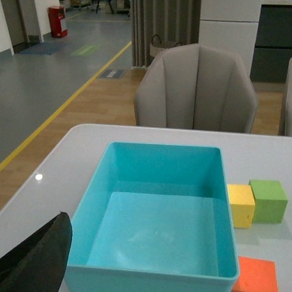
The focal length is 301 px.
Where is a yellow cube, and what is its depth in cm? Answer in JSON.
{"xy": [242, 205], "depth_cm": 53.7}
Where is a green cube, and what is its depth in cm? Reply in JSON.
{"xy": [268, 200], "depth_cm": 54.4}
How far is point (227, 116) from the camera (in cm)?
103.8
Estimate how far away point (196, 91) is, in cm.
104.3
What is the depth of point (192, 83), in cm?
103.2
